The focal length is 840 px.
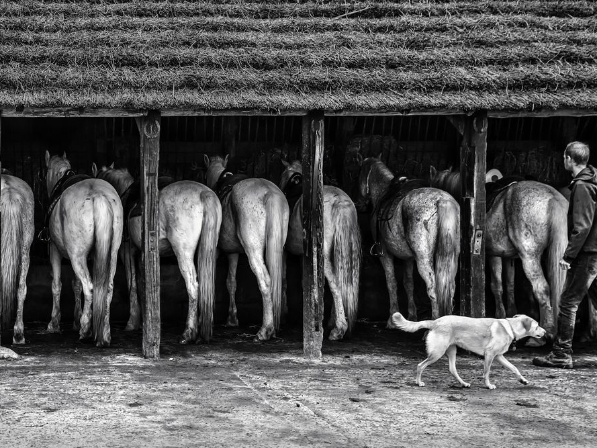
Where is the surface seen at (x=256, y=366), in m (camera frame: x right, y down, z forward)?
(-0.43, 1.46, 8.63)

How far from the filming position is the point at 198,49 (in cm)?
915

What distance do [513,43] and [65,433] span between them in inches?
251

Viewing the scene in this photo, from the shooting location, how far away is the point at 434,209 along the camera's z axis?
31.5 feet

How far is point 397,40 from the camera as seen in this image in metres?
9.46

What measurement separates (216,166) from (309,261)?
2527 mm

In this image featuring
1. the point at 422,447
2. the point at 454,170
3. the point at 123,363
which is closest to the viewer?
the point at 422,447

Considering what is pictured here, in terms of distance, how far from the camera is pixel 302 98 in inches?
339

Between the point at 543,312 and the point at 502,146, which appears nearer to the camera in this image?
the point at 543,312

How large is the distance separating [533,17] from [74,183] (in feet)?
19.0

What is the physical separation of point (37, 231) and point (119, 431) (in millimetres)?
5969

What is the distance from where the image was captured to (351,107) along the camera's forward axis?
8627 millimetres

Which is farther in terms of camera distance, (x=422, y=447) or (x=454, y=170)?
(x=454, y=170)

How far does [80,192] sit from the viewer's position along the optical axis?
9.44m

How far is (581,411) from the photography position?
7.07 metres

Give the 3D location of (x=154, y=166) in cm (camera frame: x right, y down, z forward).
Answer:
(-151, -60, 876)

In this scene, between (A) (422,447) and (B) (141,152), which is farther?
(B) (141,152)

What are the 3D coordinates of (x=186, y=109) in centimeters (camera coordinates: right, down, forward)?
(-115, -117, 858)

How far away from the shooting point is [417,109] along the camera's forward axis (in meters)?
8.75

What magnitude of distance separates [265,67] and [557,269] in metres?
3.96

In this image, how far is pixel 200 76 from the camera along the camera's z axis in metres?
8.68

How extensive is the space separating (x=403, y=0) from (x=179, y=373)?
5242 mm

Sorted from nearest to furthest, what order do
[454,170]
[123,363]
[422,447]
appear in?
[422,447], [123,363], [454,170]
